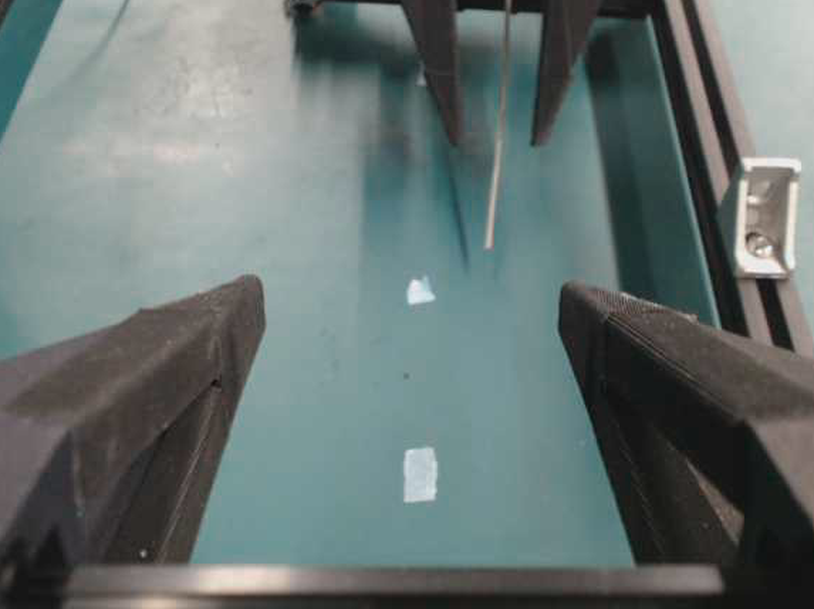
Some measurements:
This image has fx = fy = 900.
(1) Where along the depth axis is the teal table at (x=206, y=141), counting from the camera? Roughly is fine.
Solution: 38 cm
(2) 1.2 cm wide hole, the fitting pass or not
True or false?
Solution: false
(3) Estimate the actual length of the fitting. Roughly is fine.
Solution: 4 cm
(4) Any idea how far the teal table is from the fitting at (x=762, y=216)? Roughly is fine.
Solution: 22 cm
